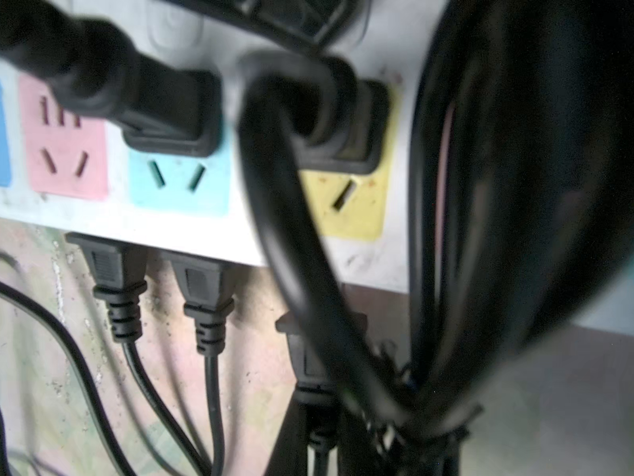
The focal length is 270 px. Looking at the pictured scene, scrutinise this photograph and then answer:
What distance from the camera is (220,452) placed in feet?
0.407

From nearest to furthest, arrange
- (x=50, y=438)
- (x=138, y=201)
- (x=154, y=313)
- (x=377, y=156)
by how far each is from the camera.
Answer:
(x=377, y=156) → (x=138, y=201) → (x=154, y=313) → (x=50, y=438)

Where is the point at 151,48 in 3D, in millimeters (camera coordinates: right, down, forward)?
(-46, -49, 75)

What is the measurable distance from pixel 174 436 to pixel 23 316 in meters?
0.110

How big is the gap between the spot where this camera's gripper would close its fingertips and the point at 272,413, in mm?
39

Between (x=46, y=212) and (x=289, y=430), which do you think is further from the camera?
(x=46, y=212)

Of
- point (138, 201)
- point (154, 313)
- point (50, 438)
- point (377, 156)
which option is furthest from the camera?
point (50, 438)

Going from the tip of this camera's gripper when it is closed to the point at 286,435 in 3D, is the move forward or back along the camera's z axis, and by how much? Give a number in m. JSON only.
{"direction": "back", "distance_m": 0.025}

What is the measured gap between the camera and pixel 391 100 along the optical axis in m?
0.062

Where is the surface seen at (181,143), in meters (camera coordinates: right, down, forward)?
(-0.036, -0.024, 0.072)

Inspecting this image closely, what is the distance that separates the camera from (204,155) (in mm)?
74

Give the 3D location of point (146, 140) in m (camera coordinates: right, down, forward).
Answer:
(-0.046, -0.024, 0.071)

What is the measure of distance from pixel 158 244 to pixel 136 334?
0.158ft

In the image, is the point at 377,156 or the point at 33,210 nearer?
the point at 377,156

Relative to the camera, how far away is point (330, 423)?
7.4 cm

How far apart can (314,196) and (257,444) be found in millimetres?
118

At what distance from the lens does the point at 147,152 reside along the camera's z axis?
7.5 cm

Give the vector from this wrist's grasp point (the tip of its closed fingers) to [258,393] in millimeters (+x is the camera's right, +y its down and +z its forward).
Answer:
(-26, 13, 26)

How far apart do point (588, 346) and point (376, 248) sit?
0.081 meters

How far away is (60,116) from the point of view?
0.084 metres

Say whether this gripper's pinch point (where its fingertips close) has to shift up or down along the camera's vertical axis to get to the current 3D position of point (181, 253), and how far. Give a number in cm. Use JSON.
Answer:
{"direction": "up", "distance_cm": 4.8}

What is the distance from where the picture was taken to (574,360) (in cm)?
8.9

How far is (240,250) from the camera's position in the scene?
0.080 metres

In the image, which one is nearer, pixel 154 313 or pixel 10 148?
pixel 10 148

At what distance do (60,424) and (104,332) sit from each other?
0.076 m

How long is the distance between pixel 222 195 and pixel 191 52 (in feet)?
0.119

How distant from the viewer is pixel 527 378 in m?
0.093
